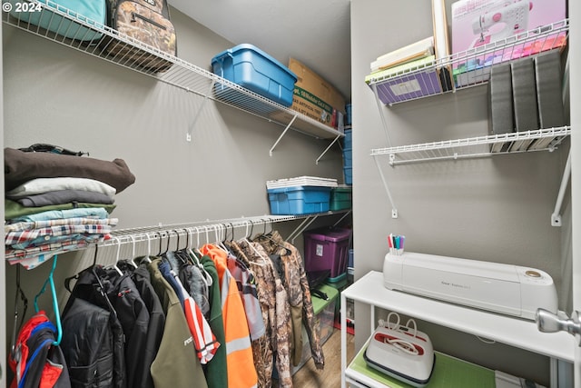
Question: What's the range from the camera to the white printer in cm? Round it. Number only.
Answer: 90

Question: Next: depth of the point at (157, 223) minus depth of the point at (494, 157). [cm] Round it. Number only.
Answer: 22

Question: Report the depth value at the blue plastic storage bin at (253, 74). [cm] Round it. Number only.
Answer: 134

